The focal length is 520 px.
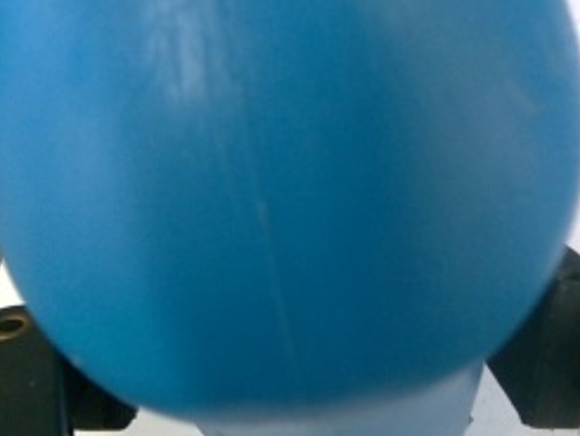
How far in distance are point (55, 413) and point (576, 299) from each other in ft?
0.229

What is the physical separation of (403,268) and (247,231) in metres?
0.016

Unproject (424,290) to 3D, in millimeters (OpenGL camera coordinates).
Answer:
(14, -7, -55)

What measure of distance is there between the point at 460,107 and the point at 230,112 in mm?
22

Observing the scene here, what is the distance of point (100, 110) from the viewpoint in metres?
0.046

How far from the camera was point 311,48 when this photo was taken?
4.5 cm

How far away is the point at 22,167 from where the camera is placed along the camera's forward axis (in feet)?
0.166

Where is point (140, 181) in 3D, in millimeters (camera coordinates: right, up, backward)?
(-14, 3, -47)

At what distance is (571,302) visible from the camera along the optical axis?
0.075m

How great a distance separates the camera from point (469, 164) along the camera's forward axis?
0.171 feet

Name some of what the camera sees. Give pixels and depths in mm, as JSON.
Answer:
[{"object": "blue bottle", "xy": [282, 176], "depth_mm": 47}]

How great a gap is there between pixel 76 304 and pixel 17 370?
0.64 inches

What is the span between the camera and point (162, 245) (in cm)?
4.9

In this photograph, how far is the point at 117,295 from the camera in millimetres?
52

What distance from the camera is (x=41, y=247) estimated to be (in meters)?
0.053
